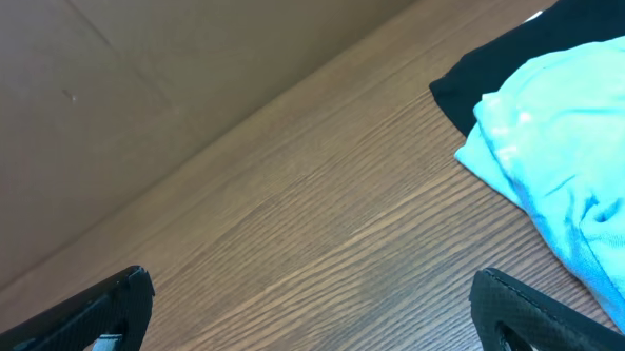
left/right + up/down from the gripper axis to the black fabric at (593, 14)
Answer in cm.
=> right: 28 centimeters, up: 6 centimeters
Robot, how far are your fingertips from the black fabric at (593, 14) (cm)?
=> 42 centimeters
